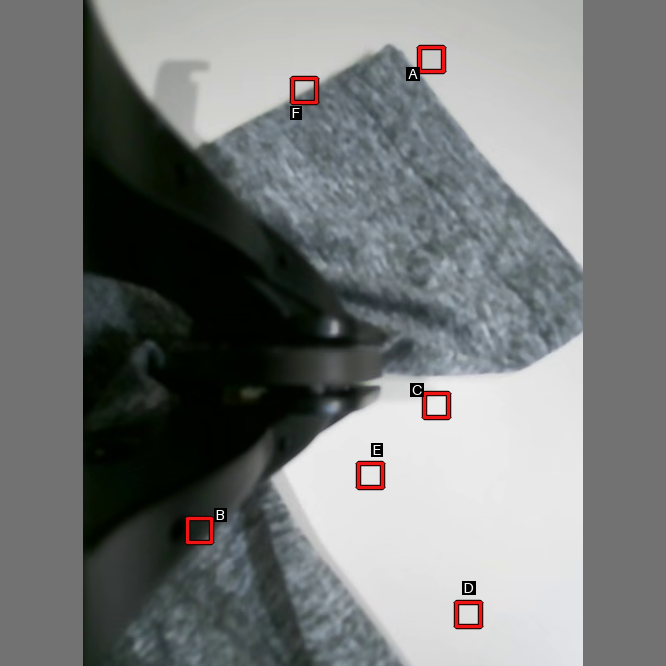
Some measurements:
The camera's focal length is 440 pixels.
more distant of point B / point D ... Point D
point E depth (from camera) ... 5.2 in
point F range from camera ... 5.6 in
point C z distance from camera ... 5.6 in
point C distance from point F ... 4.3 in
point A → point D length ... 6.9 in
